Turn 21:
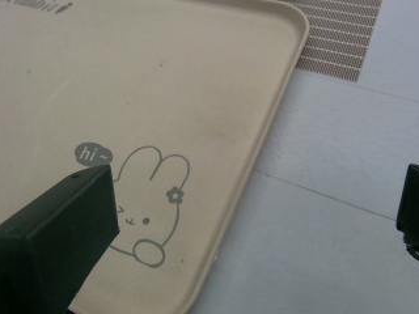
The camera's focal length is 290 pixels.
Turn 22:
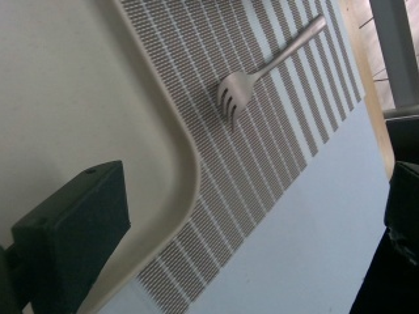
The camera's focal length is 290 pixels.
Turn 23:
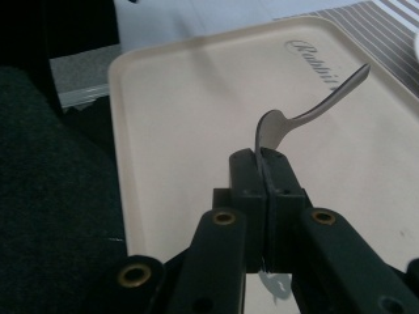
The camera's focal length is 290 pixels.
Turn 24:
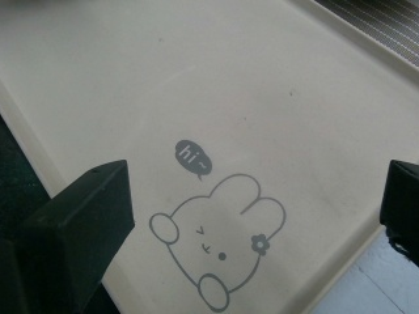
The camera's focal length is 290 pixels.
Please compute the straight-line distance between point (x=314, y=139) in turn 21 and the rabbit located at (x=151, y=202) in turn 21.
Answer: 4.6in.
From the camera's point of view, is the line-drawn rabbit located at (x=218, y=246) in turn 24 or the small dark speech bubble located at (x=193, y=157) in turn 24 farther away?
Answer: The small dark speech bubble.
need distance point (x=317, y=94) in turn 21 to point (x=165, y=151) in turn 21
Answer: 4.7in.
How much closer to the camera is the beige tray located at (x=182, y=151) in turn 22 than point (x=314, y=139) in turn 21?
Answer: 1.8in.
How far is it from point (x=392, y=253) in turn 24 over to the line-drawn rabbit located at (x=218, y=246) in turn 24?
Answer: 4.2in.
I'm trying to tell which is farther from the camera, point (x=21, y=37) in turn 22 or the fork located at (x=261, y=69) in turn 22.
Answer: The fork located at (x=261, y=69) in turn 22.
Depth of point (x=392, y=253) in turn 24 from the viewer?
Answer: 6.5in.
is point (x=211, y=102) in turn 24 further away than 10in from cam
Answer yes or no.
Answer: No.
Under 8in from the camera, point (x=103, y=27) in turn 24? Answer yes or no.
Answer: No.
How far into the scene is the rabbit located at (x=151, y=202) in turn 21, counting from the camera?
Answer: 7.4in.
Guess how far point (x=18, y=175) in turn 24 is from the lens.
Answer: 7.7in.
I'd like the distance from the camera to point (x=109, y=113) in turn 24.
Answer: 8.6in.
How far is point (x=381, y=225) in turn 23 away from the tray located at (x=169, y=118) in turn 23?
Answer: 7.7in.
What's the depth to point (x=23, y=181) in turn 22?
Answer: 4.3in.
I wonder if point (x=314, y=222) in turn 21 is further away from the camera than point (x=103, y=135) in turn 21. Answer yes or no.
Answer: No.
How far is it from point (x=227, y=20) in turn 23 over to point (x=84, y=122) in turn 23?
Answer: 8.9in.
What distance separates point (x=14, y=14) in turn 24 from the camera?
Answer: 10.8in.
